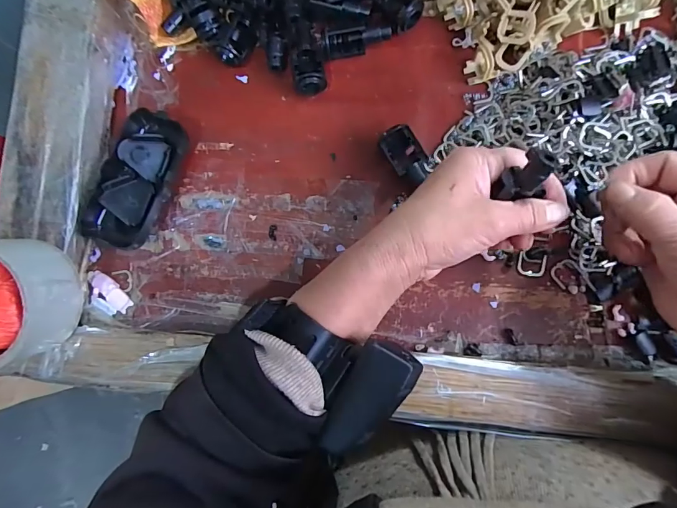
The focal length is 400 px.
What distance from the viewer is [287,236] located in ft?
1.02

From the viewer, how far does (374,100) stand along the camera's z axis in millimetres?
318

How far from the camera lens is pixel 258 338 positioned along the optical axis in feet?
0.72

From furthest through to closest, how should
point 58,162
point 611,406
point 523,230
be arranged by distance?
point 58,162 → point 611,406 → point 523,230

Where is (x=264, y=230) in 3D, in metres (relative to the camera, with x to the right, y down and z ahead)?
(-0.060, -0.019, 0.312)

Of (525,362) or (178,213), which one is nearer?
(525,362)

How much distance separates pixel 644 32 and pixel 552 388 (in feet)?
0.89

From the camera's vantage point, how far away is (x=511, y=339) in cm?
28.9

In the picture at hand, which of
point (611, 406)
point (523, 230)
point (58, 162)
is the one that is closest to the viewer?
point (523, 230)

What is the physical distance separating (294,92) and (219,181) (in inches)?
3.75

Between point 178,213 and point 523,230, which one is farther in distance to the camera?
point 178,213

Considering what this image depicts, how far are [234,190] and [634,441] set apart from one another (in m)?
0.33

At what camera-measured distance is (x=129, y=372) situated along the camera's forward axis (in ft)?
0.94

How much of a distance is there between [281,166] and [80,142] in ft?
0.52

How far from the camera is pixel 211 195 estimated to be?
1.047 ft

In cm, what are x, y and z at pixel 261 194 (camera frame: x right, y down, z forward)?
(-6.3, -4.8, 31.6)

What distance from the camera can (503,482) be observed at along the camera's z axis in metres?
0.24

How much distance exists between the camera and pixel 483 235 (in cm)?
21.6

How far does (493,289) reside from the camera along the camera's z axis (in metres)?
0.30

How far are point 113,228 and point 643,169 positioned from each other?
0.36m

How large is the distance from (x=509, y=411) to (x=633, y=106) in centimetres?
23.1

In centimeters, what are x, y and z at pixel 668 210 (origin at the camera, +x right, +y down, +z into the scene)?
(16.2, -2.2, 20.5)

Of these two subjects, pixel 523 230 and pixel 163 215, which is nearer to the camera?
pixel 523 230
